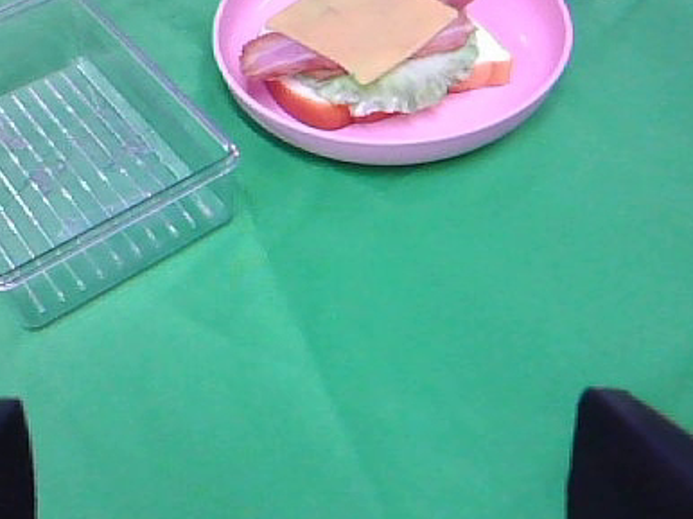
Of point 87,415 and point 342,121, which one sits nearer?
point 87,415

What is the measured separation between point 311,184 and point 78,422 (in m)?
0.176

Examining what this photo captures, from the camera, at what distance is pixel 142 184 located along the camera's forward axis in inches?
19.00

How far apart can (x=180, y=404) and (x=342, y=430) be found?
7.4cm

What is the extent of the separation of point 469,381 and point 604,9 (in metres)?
0.293

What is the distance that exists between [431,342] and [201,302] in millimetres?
114

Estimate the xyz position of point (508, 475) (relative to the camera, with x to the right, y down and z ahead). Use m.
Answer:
(0.068, 0.090, 0.382)

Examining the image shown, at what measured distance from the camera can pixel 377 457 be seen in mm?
386

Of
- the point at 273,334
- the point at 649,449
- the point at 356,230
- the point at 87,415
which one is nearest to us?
the point at 649,449

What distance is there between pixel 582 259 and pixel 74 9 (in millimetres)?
326

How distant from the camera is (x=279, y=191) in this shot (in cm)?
48.1

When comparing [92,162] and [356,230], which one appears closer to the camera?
[356,230]

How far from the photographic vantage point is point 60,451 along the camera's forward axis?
38.7 centimetres

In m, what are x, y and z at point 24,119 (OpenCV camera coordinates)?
(-0.192, -0.083, 0.517)

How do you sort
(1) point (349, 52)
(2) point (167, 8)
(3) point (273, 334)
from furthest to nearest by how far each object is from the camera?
1. (2) point (167, 8)
2. (1) point (349, 52)
3. (3) point (273, 334)

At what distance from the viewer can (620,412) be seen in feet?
0.364

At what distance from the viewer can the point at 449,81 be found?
0.505m

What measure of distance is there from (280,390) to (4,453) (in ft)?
0.987

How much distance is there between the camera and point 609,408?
112 millimetres

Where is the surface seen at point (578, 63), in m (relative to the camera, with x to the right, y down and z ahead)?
(0.140, -0.119, 0.543)

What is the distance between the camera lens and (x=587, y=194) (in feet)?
1.566

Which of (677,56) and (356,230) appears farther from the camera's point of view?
(677,56)

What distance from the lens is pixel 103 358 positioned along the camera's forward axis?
41.6 cm
